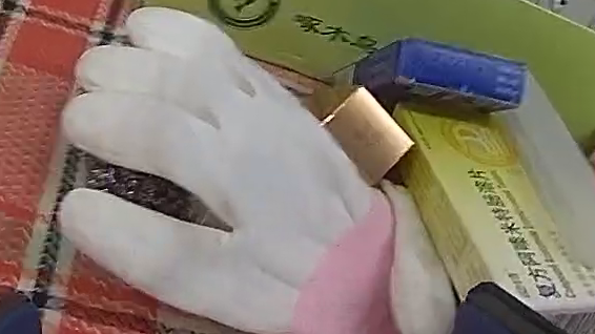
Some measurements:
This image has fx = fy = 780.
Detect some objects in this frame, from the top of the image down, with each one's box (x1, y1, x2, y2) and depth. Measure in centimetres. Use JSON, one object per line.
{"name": "small blue box", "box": [351, 38, 527, 112], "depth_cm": 29.8}
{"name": "small brown box", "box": [310, 84, 413, 186], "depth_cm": 28.6}

